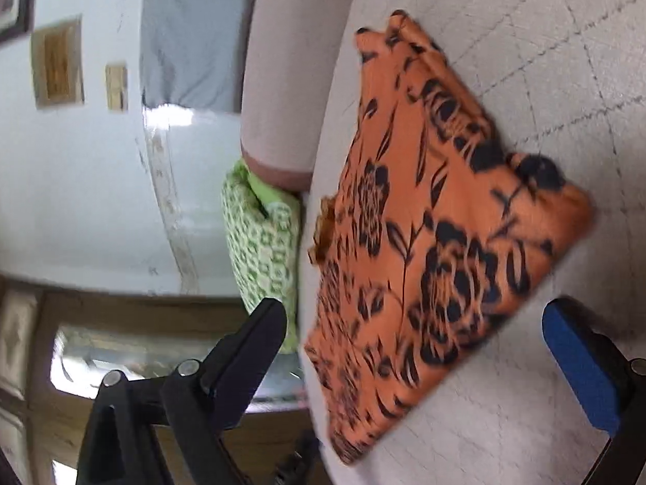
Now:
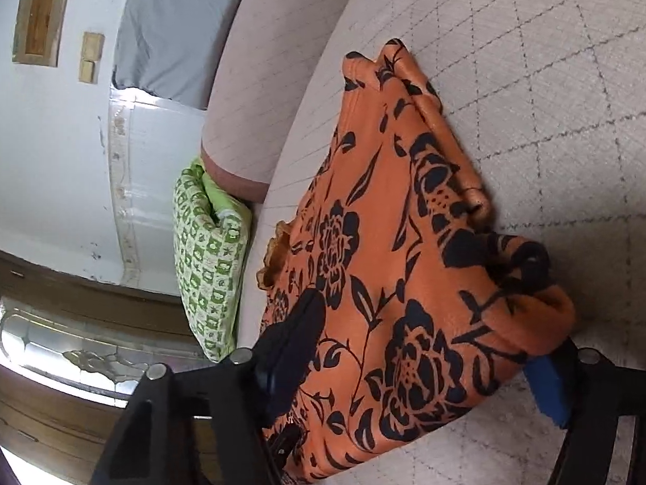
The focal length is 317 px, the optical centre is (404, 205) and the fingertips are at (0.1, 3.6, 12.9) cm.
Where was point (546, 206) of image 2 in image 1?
[538, 120]
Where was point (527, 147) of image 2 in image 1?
[515, 73]
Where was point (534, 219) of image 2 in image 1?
[530, 134]
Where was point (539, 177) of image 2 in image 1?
[528, 96]
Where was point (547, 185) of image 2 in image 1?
[536, 100]
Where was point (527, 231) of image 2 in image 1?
[526, 146]
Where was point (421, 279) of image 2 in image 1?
[452, 193]
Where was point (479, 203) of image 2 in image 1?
[486, 125]
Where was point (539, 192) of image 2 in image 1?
[530, 109]
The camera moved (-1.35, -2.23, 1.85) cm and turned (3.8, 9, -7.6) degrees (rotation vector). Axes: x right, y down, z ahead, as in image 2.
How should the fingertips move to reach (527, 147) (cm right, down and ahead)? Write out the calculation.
In image 1: (515, 73)
Lens distortion: too large to triangulate
Estimated depth ≈ 12.4 cm
Right of the camera ≈ 5.1 cm
Down from the camera ≈ -2.4 cm
Offset = (right, down, depth) − fingertips = (5.1, -2.4, 12.4) − (0.1, 3.6, 12.9) = (5.0, -6.0, -0.5) cm
Between the fingers? no
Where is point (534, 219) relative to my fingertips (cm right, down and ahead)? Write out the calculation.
In image 1: (530, 134)
Lens distortion: small
Corrected for the turn = (530, 134) rotated by (-3.8, -9, 7.6) degrees = (481, 172)
Disparity in x = 481 − 534 = -53 px
Pixels from centre = 481 − 404 = 77 px
Depth = (focal length × move right − pixels from centre × move ahead) ÷ disparity = (317 × (-1.35) − 77 × 1.85) ÷ (-53) = (-427.95 − 142.45) ÷ (-53) = -570.4 ÷ (-53) = 10.8 cm
Right of the camera ≈ 4.7 cm
Down from the camera ≈ 0.5 cm
Offset = (right, down, depth) − fingertips = (4.7, 0.5, 10.8) − (0.1, 3.6, 12.9) = (4.6, -3.1, -2.1) cm
Between the fingers? no
